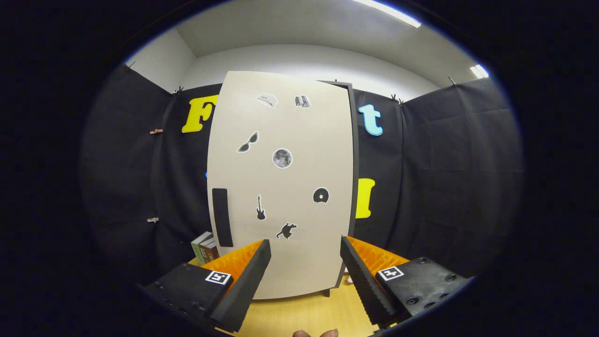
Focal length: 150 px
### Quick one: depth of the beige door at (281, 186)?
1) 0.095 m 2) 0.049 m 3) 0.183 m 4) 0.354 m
4

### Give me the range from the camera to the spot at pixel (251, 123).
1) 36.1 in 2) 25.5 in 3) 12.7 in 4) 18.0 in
3

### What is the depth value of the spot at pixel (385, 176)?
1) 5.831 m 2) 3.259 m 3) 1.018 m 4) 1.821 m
3

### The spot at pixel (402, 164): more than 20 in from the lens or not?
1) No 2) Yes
2

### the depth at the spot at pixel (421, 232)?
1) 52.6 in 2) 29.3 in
2

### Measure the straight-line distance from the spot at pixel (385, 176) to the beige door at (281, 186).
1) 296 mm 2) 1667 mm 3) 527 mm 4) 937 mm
4

